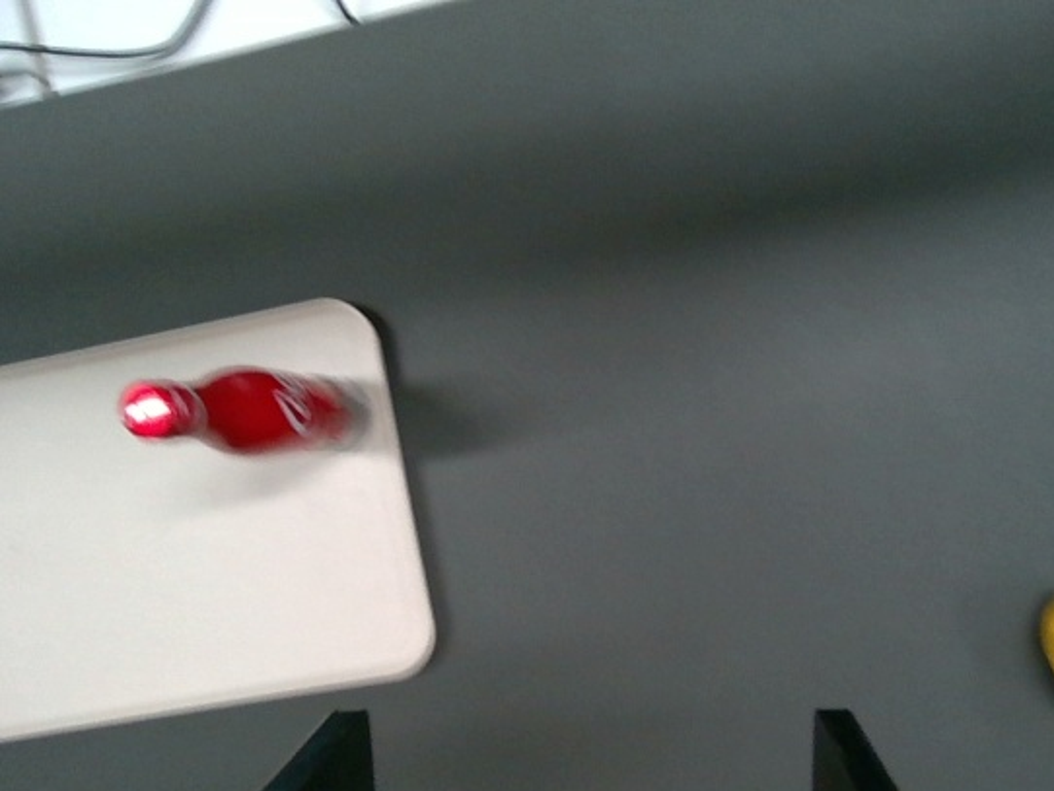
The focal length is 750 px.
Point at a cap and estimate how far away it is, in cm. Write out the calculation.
Location: (158, 409)
Endpoints: (160, 381), (160, 438)
Size in the image = 438 − 381 = 57 px
Physical size ≈ 2.7 cm
Depth = focal length × physical size ÷ size in the image = 750 × 2.7 ÷ 57 = 35.5 cm
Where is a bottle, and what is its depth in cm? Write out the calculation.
Location: (244, 409)
Endpoints: (237, 370), (237, 451)
Size in the image = 451 − 370 = 81 px
Physical size ≈ 4.4 cm
Depth = focal length × physical size ÷ size in the image = 750 × 4.4 ÷ 81 = 40.7 cm
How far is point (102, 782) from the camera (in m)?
0.545
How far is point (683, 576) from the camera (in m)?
0.515
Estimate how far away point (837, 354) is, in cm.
50.1
